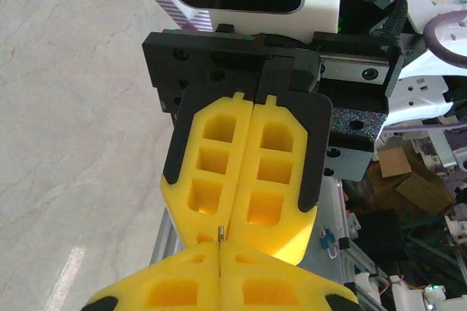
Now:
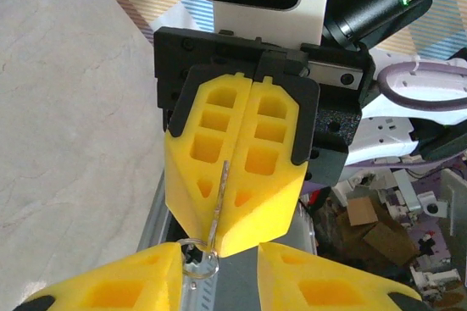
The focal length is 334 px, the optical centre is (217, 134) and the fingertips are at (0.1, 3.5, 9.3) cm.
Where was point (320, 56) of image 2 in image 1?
[337, 48]
